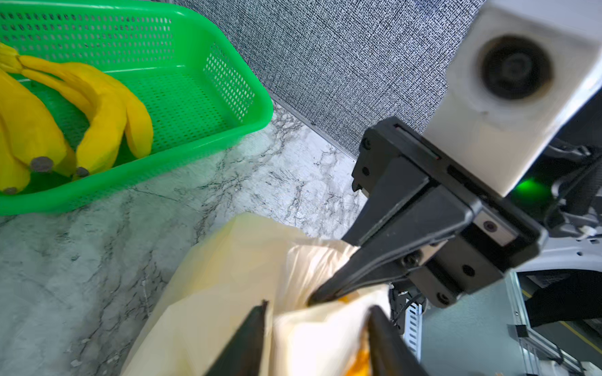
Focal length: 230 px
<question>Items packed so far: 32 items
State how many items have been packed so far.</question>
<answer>So far, 32 items have been packed.</answer>
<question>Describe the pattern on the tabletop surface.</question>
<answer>grey and white marbling</answer>
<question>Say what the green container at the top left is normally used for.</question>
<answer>holding or carrying items</answer>
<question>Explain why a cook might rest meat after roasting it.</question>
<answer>Resting lets the juices settle back into the meat so it stays moist when cut.</answer>
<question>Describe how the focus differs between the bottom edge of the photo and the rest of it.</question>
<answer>The dark tips at the bottom edge are blurry, while most of the rest is fairly sharp.</answer>
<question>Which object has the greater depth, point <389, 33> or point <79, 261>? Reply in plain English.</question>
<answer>It's point <389, 33>.</answer>
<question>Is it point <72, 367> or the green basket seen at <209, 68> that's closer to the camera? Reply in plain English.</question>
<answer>Looks like point <72, 367>.</answer>
